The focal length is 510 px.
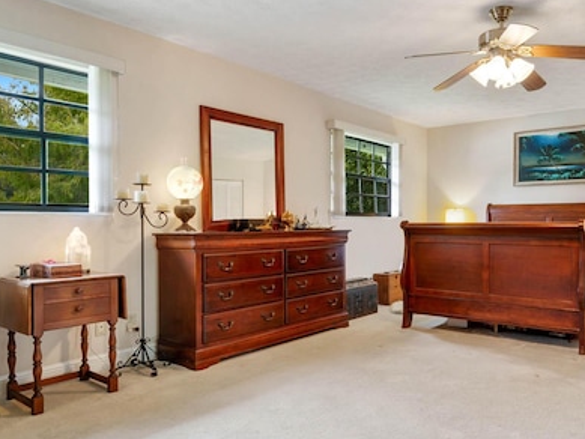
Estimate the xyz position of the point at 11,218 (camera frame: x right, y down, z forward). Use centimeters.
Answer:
(-174, 0, 319)

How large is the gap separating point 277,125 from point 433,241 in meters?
1.91

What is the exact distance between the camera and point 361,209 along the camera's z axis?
6.48m

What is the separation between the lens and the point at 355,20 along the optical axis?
3.67 m

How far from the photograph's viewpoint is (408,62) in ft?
15.2

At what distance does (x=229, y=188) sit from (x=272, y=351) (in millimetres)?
1503

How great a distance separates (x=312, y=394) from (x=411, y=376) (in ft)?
2.44

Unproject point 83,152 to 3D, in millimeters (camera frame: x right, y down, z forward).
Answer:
(-1506, -481, 3728)

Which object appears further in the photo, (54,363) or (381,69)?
(381,69)

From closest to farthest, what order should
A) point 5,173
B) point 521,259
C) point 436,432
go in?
point 436,432 < point 5,173 < point 521,259

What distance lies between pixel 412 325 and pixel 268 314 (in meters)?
1.61

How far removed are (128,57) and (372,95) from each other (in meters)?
2.90

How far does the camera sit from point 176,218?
4183 millimetres

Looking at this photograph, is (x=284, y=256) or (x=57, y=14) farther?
(x=284, y=256)

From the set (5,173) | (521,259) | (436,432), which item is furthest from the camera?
(521,259)

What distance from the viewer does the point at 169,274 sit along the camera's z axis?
3869 mm

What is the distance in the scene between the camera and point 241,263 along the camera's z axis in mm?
3936

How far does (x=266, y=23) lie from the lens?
376 centimetres

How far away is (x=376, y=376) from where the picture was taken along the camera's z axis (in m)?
3.31

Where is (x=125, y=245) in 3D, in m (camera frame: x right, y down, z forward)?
(-1.23, 0.20, 3.79)

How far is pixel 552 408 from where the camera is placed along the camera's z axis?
8.91 ft

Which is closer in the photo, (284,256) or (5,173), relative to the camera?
(5,173)

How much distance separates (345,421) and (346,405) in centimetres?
24
